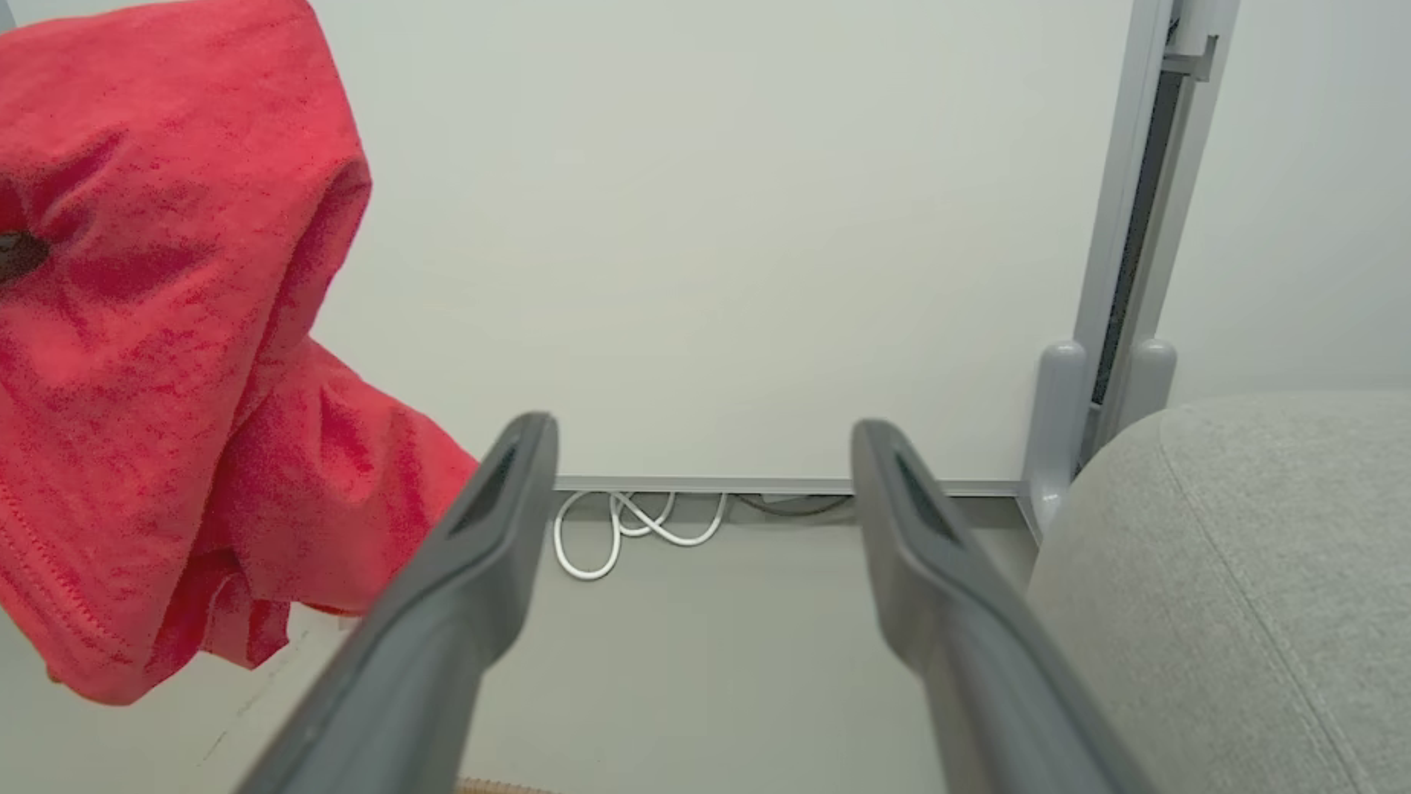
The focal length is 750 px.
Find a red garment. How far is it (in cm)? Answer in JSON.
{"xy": [170, 477], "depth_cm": 16.9}
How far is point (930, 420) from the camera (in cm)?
75.0
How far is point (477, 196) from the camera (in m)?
0.68
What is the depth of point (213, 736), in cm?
65.8
